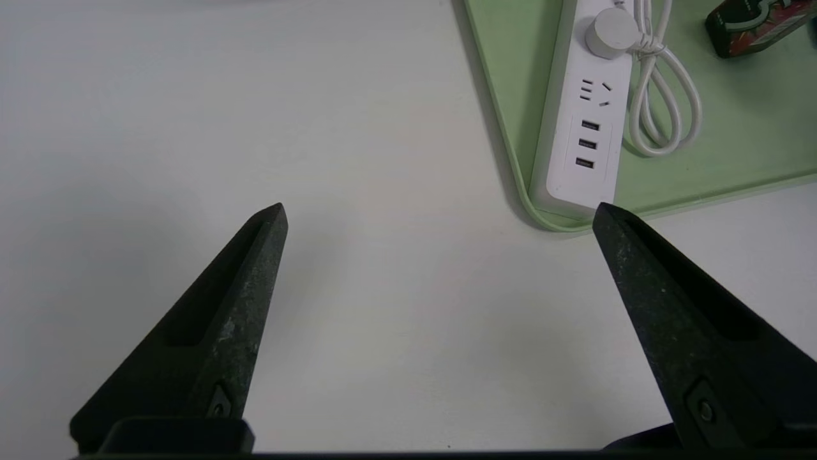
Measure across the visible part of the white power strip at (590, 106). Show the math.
Real span ~ 5.5 cm
Opposite edges: (546, 100), (625, 111)
Span in pixels = sqrt((625 - 546)**2 + (111 - 100)**2) = 80 px
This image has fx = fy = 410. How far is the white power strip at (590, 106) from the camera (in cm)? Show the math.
Distance from the camera = focal length * real span / span in pixels = 410 * 5.5 / 80 = 28.2 cm
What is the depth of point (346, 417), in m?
0.265
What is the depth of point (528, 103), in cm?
31.5
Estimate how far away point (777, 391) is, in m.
0.064
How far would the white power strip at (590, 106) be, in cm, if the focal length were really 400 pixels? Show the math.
Distance from the camera = focal length * real span / span in pixels = 400 * 5.5 / 80 = 27.5 cm
